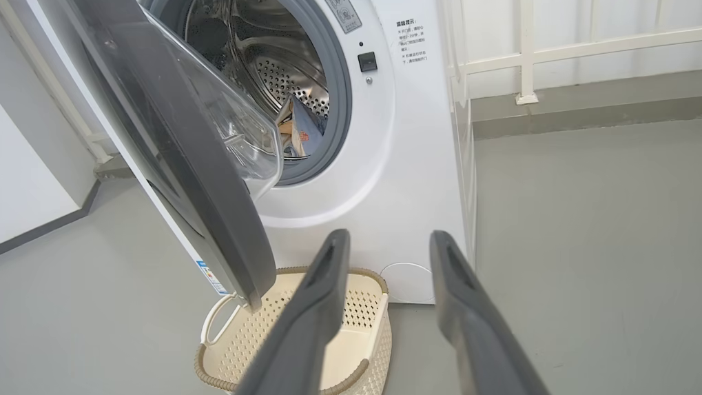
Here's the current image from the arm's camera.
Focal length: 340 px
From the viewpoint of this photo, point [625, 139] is 33.1 in away.
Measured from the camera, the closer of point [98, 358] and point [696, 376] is point [696, 376].
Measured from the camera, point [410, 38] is 13.6 in away.
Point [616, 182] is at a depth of 27.8 in.
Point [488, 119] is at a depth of 35.2 in.
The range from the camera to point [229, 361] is 21.1 in.
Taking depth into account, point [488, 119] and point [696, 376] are 26.8 in apart.
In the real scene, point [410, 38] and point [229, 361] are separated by 20.4 in, point to point.
